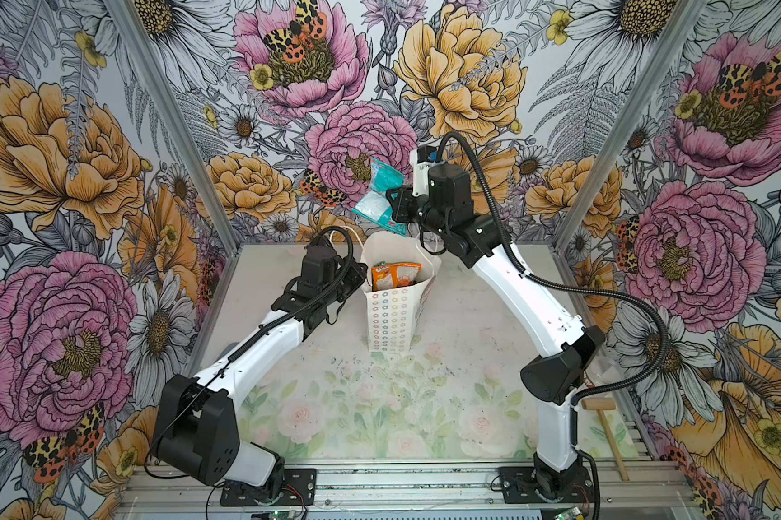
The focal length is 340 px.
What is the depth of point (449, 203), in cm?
56.5
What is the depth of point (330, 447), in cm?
81.3
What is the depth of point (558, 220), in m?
1.206
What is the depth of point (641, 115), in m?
0.883
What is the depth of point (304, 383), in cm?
91.0
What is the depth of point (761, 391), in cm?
61.7
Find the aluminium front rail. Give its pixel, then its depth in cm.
(330, 502), 74.8 cm
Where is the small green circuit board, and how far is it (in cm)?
(284, 516), 72.0 cm
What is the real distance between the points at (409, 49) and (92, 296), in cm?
86.5
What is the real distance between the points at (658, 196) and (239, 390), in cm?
100.8
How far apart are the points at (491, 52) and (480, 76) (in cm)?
5.3
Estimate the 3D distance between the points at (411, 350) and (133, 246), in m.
0.727
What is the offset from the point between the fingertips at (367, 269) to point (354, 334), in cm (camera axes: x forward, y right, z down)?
16.1, -4.3, 18.8
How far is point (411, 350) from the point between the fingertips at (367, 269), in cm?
28.6
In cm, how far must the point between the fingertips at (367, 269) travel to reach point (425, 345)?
30.3
